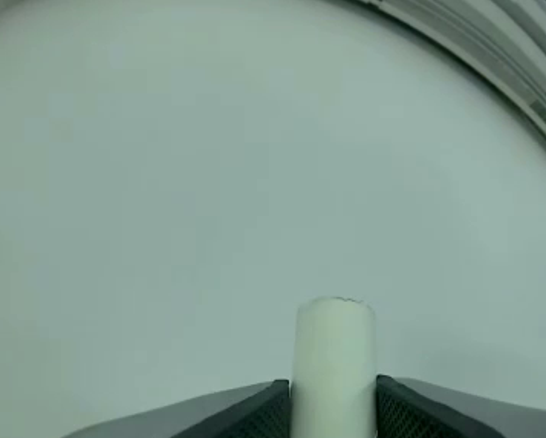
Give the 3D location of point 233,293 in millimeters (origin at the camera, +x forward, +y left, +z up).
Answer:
(229, 42, -74)

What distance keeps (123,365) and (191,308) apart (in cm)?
8.8

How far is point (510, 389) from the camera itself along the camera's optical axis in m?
0.192

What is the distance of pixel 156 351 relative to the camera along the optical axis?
0.192 m

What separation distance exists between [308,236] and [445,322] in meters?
0.233

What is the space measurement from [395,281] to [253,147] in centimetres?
26.5

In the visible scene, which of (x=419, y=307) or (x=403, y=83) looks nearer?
(x=419, y=307)

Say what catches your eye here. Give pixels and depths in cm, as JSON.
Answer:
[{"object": "white tube", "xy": [334, 409], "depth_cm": 8.0}]

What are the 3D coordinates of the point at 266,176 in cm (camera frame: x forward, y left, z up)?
(30.7, 0.8, 5.5)

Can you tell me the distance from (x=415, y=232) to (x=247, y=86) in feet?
1.221

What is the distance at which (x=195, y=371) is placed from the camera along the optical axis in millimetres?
188

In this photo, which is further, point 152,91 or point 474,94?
point 474,94

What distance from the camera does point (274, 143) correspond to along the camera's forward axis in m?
0.339

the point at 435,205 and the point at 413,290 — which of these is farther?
the point at 435,205

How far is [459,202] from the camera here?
1.198 ft

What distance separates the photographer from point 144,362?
0.185 meters

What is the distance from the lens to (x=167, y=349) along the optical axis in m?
0.194

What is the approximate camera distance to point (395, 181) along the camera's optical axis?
0.350 metres
